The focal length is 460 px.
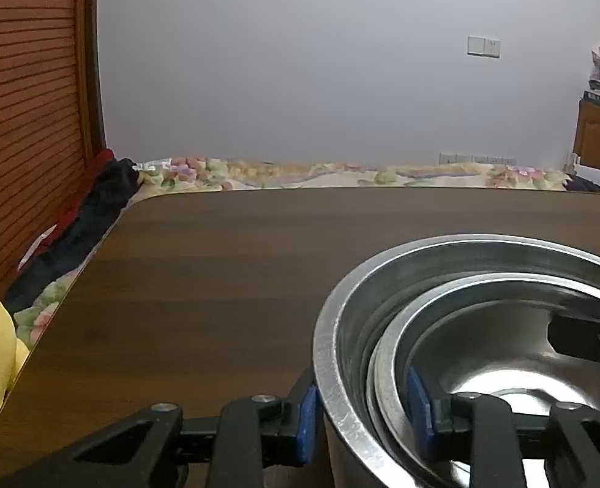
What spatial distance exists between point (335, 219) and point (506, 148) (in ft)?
6.71

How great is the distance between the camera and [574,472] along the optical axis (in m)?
0.06

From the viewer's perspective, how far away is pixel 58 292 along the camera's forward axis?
0.71m

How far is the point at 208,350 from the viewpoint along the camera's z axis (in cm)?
26.8

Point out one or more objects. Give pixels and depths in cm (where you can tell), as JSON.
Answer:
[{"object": "large steel bowl", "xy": [347, 336]}, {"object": "smaller steel bowl", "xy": [426, 311], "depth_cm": 18.8}, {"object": "dark wooden worktop", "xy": [243, 275], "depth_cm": 34.6}, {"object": "bed", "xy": [340, 170], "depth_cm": 141.1}]

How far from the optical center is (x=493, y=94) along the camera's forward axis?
6.665ft

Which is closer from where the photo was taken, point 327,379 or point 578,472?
point 578,472

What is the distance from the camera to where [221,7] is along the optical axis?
188.2 centimetres

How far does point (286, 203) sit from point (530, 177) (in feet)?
3.91

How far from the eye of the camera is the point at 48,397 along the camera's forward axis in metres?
0.23

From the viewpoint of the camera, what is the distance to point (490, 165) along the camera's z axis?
1.41m

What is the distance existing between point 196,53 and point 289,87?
18.90 inches

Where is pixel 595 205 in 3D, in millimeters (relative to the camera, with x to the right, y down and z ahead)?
(364, -54, 479)

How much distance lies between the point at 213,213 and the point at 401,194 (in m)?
0.21

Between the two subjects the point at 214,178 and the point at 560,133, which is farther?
the point at 560,133

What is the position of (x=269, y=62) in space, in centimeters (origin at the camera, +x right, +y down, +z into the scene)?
(-16.4, -84.2, 200.1)

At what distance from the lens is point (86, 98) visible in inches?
43.27

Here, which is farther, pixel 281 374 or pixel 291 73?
pixel 291 73
